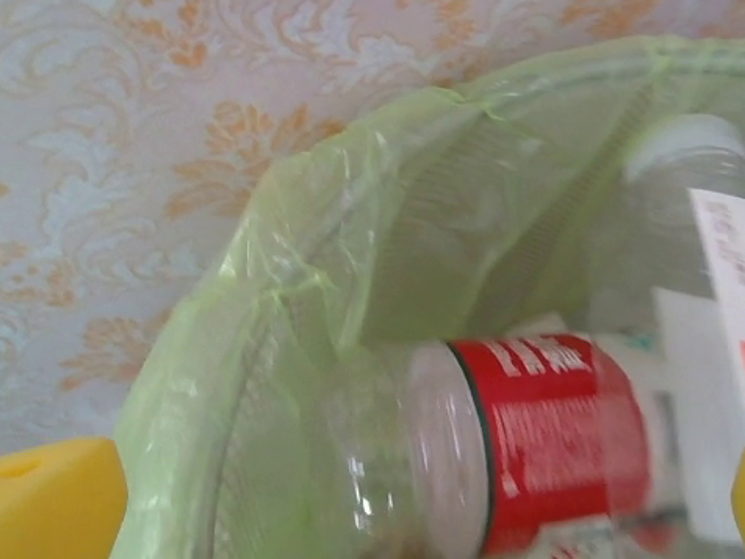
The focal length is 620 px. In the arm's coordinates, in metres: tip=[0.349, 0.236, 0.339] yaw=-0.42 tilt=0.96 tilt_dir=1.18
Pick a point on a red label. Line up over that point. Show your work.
Red label: pixel (553, 436)
Where the gripper would land: (445, 519)
Error right in the picture ≈ 0.031 m
Error up in the picture ≈ 0.021 m
Picture right, in the arm's axes = (cos(yaw), sin(yaw)) = (cos(-0.42), sin(-0.42)) = (0.913, -0.408)
Picture up, in the arm's axes = (-sin(yaw), cos(yaw)) = (0.408, 0.913)
Move = error right × picture right + error up × picture up = 0.031 × (0.913, -0.408) + 0.021 × (0.408, 0.913) = (0.037, 0.007) m
New position = tip + move = (0.349, 0.236) + (0.037, 0.007) = (0.386, 0.243) m
Distance to move = √(0.037² + 0.007²) = 0.038 m
Lined up before moving (within 0.02 m)? 0.038 ≥ 0.02, so no
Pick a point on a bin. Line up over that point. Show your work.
Bin: pixel (318, 226)
Where the gripper would land: (445, 519)
Error right in the picture ≈ -0.030 m
Error up in the picture ≈ 0.068 m
Picture right, in the arm's axes = (cos(yaw), sin(yaw)) = (cos(-0.42), sin(-0.42)) = (0.913, -0.408)
Picture up, in the arm's axes = (-sin(yaw), cos(yaw)) = (0.408, 0.913)
Move = error right × picture right + error up × picture up = -0.030 × (0.913, -0.408) + 0.068 × (0.408, 0.913) = (0.000, 0.074) m
New position = tip + move = (0.349, 0.236) + (0.000, 0.074) = (0.349, 0.310) m
Distance to move = √(0.000² + 0.074²) = 0.074 m
Lined up before moving (within 0.02 m)? 0.074 ≥ 0.02, so no
